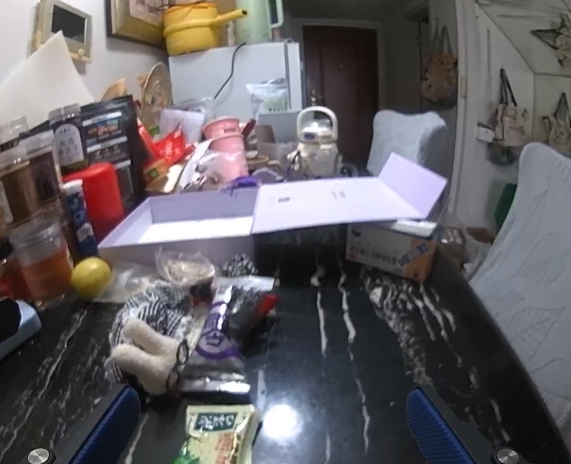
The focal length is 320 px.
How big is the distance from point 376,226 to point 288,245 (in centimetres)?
15.2

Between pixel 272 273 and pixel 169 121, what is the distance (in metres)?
0.56

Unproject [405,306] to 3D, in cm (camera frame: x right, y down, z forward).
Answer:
(13.9, 8.1, 34.8)

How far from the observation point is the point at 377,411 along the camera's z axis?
0.22 m

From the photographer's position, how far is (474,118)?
1.76m

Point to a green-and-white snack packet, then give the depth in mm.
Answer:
[215,453], 178 mm

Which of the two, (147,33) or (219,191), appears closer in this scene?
(219,191)

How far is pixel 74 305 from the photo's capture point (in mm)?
366

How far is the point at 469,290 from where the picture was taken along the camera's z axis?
14.67 inches

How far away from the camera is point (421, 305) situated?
34.9 cm

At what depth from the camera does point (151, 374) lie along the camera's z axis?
217mm

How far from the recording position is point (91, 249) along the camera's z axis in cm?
44.6

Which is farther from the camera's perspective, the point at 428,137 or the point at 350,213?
the point at 428,137

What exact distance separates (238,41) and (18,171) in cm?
108.1

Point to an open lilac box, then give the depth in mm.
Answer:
[180,229], 566 mm

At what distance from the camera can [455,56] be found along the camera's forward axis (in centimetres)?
179.8

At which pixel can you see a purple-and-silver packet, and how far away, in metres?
[217,348], 0.247 metres

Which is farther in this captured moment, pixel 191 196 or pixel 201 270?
pixel 191 196

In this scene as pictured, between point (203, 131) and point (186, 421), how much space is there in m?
0.64

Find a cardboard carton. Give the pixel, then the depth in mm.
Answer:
(391, 248), 403 mm

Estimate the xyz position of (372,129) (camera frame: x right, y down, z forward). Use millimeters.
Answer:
(1100, -1350, 3923)
